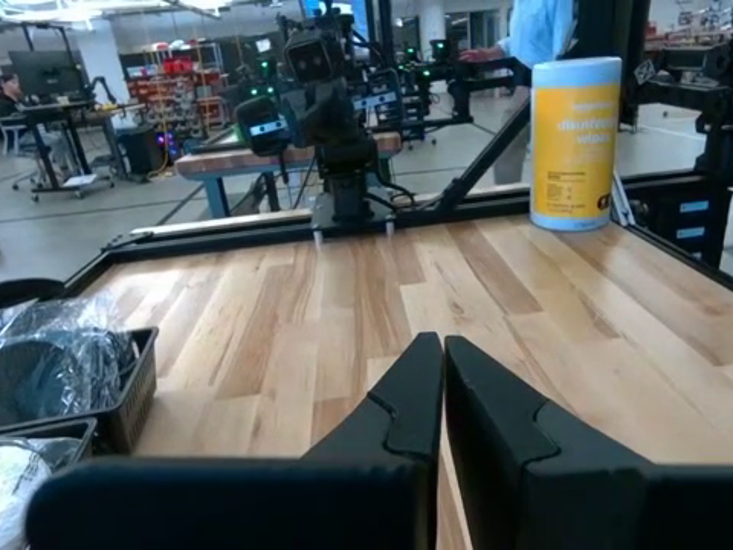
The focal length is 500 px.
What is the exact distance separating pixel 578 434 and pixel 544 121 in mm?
654

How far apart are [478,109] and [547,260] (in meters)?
1.653

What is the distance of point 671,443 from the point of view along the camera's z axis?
0.996 ft

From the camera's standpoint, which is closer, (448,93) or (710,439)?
(710,439)

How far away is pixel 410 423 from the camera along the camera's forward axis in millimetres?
66

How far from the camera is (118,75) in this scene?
4932 millimetres

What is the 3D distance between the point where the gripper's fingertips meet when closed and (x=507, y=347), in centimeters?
34.3

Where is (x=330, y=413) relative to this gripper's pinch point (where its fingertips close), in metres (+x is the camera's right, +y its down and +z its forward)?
(-0.043, 0.086, 0.271)

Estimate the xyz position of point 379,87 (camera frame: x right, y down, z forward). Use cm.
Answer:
(1.6, -22.5, 59.6)

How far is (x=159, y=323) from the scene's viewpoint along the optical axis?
1.857 ft

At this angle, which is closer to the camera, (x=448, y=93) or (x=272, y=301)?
(x=272, y=301)

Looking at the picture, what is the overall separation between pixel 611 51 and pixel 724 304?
423 millimetres

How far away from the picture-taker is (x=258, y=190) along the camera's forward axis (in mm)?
2850

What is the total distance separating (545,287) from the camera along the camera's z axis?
52.9 centimetres

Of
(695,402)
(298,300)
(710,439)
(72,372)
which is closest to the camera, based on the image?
(710,439)

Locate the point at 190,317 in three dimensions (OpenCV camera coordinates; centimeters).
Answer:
(-19.8, 4.8, 56.9)

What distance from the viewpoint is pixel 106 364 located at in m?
0.393

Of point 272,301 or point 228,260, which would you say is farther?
point 228,260

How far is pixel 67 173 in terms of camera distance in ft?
17.973

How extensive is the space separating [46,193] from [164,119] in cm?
166.5

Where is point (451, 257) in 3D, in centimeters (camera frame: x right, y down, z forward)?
(11.1, -2.3, 64.2)

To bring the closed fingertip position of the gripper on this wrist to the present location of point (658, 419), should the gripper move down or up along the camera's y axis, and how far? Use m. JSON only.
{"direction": "down", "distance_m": 0.079}

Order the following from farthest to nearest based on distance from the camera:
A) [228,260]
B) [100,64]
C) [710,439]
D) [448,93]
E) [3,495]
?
[100,64], [448,93], [228,260], [710,439], [3,495]

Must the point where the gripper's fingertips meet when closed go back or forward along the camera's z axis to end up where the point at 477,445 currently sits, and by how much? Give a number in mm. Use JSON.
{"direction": "back", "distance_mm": 35}

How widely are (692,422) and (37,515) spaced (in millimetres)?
381

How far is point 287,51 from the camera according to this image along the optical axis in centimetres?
55.5

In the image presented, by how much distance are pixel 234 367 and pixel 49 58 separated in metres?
5.567
